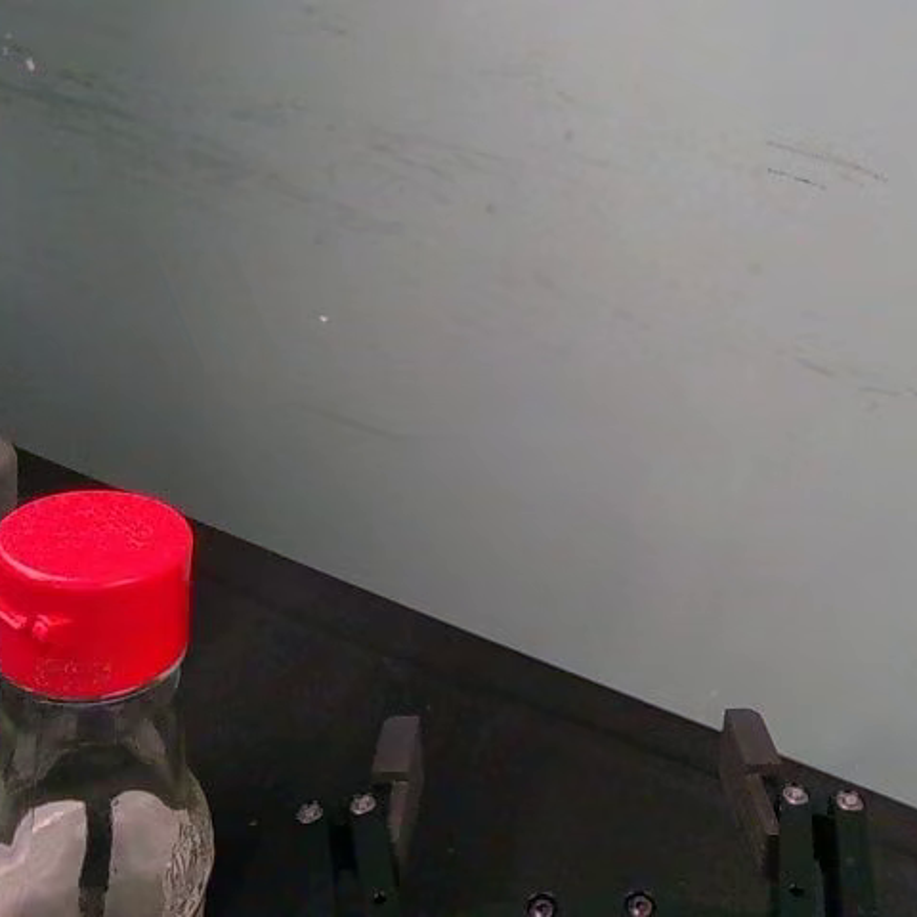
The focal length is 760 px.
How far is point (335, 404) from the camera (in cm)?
70.5
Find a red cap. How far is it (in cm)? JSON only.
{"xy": [86, 581], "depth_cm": 10.9}
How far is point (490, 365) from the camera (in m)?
0.653
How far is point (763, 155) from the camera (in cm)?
54.2
